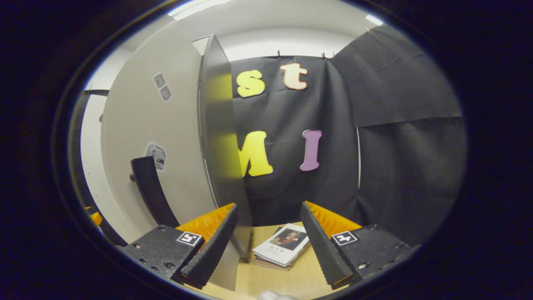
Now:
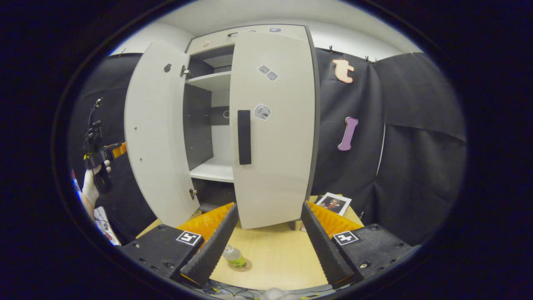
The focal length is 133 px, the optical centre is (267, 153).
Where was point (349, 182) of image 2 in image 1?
[326, 202]
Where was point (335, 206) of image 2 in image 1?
[292, 240]
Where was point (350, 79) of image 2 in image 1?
[304, 84]
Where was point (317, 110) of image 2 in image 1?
[203, 141]
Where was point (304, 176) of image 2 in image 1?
hidden
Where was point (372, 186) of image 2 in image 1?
[356, 201]
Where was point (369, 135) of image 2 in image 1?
[339, 145]
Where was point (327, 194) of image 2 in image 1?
[287, 225]
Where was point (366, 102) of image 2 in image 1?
[328, 107]
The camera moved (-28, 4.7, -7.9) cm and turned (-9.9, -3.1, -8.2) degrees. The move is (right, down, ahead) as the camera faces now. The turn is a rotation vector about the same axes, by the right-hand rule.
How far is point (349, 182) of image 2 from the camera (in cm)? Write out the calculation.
Same point in image 1: (326, 202)
Lens distortion: too large to triangulate
Estimated depth ~ 95.6 cm
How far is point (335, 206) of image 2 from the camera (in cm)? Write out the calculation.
Same point in image 1: (292, 240)
Lens distortion: too large to triangulate
Estimated depth ~ 59.0 cm
